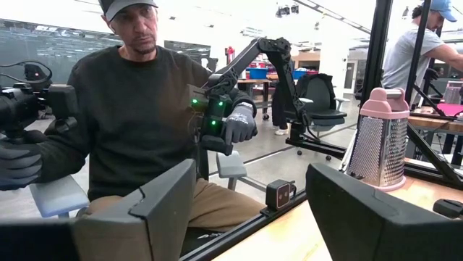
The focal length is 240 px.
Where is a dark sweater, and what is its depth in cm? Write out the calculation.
Location: (134, 134)
Endpoints: (99, 196), (148, 61)
Size in the image = √((148 - 99)² + (196 - 61)²) = 144 px
True size ≈ 42.2 cm
Depth = focal length × true size / size in the image = 240 × 42.2 / 144 = 70.3 cm
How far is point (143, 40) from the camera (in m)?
0.625
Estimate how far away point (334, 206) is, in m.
0.080
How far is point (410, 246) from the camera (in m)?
0.052
